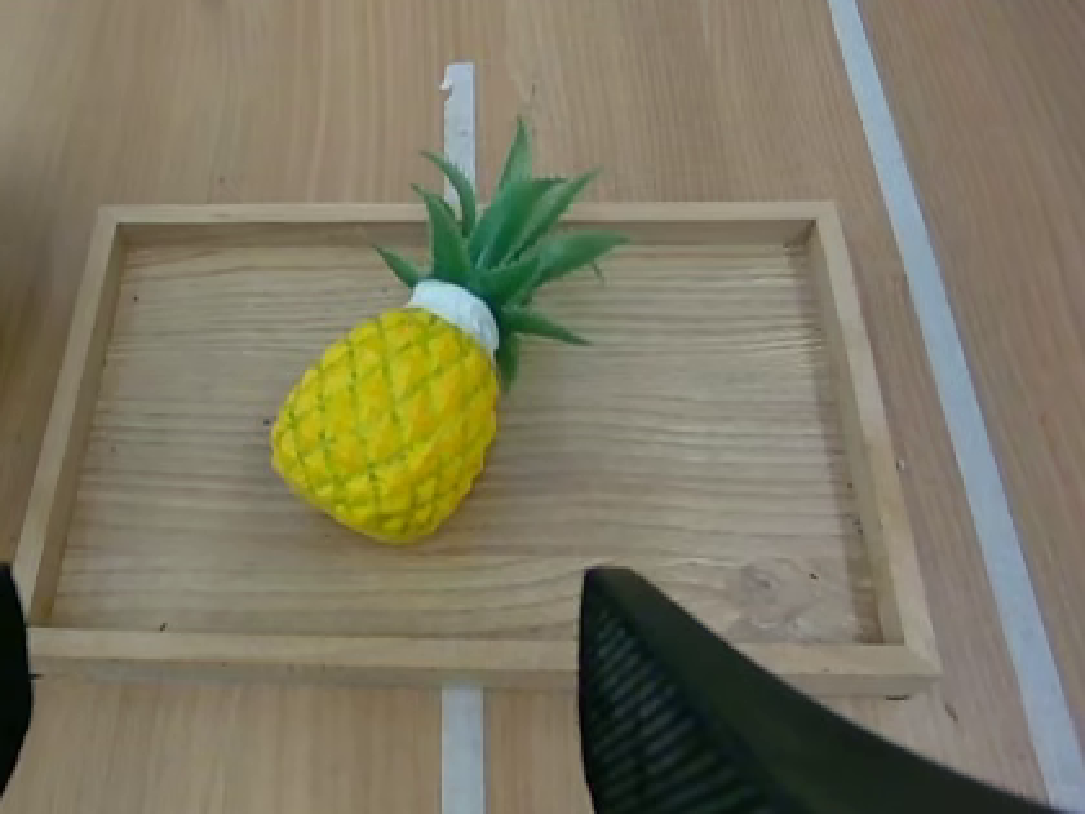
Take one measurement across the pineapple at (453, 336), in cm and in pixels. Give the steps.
Physical size ≈ 11.5 cm
Edges: (347, 523), (543, 180)
Size in pixels = sqrt((543 - 347)^2 + (523 - 180)^2) = 395 px
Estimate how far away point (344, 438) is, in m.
0.267
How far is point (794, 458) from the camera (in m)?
0.315
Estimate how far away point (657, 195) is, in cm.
38.0
